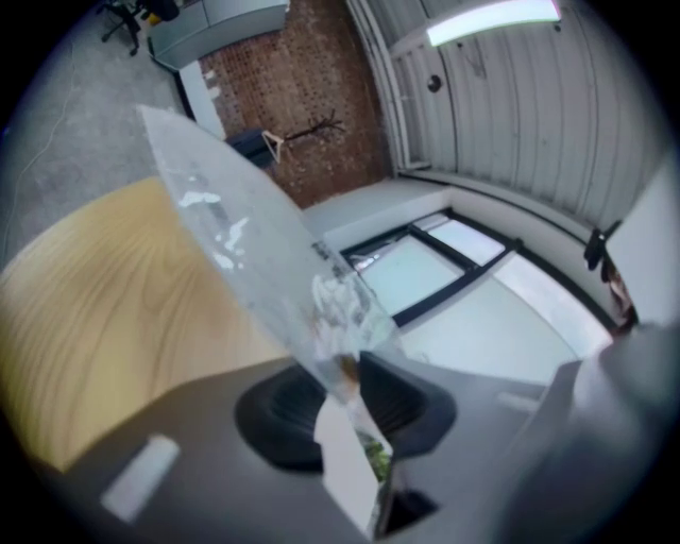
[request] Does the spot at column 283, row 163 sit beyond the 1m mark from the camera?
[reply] Yep
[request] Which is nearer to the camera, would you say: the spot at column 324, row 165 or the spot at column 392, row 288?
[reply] The spot at column 392, row 288 is nearer.
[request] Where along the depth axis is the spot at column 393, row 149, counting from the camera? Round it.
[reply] Close to 2.1m.
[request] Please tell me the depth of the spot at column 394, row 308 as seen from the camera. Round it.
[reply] Somewhere near 1.2m.
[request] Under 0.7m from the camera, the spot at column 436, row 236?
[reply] Nope
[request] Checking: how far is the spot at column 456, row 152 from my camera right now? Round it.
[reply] I'd estimate 1.5m.
